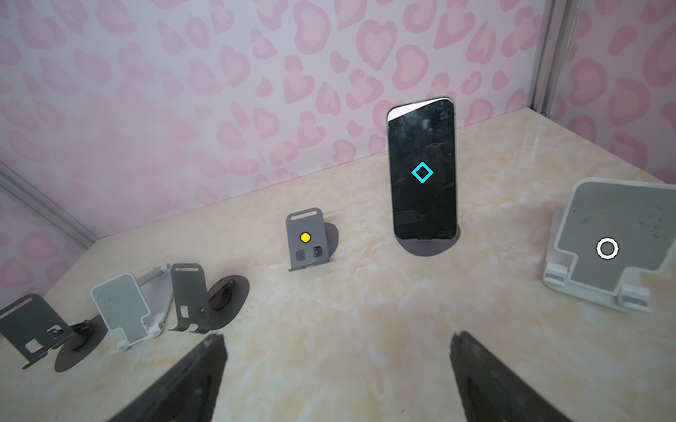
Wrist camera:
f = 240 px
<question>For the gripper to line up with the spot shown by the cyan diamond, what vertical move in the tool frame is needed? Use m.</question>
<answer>0.006 m up relative to the gripper axis.</answer>
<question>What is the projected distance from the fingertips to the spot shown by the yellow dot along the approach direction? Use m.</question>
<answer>0.236 m forward.</answer>
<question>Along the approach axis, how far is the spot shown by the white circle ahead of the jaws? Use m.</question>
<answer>Close to 0.104 m.</answer>
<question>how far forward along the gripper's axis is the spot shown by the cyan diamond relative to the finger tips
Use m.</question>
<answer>0.193 m from the fingertips.</answer>
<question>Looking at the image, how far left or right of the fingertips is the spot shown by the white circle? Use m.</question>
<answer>0.235 m to the right or so.</answer>
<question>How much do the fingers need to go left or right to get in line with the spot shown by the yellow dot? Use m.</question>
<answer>Around 0.041 m to the left.</answer>
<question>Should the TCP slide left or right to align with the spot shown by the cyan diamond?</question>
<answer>Right for the spot shown by the cyan diamond.</answer>
